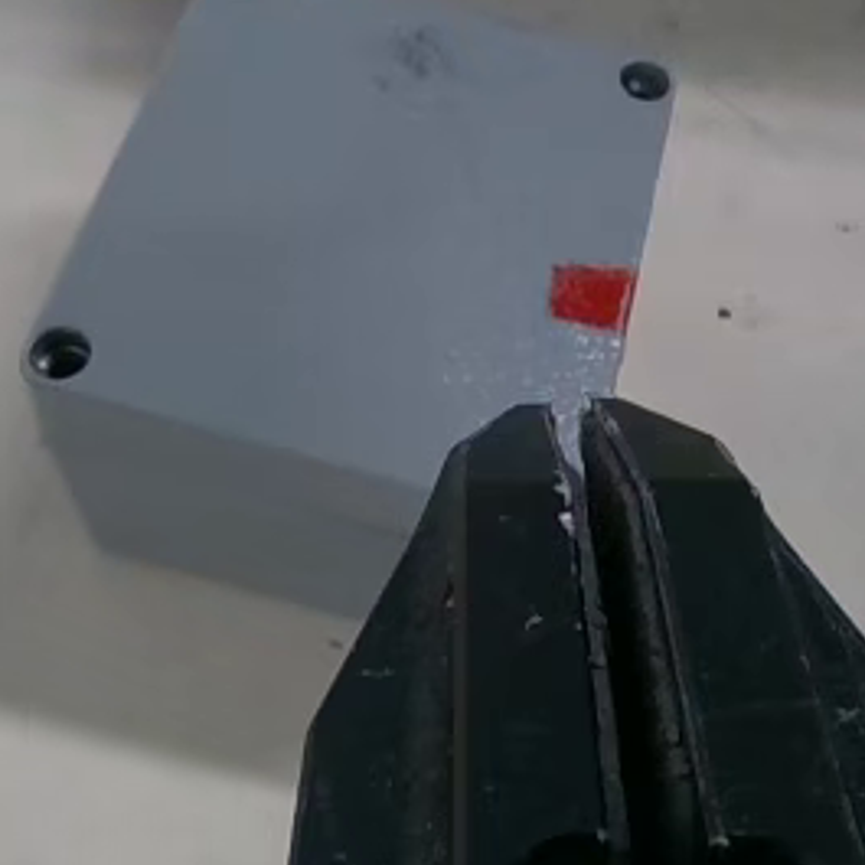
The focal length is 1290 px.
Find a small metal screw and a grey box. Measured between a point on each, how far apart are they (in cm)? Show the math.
Small metal screw: at (647, 83), depth ≈ 19.0 cm
Grey box: at (363, 210), depth ≈ 17.2 cm
Difference in the image plane ≈ 4.6 cm
Depth difference = 19.0 − 17.2 = 1.8 cm
Total distance = √(difference in the image plane² + depth difference²) = √(4.6² + 1.8²) = 4.9 cm
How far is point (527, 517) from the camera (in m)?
0.076
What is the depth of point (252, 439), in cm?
15.5
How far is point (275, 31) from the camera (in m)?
0.185
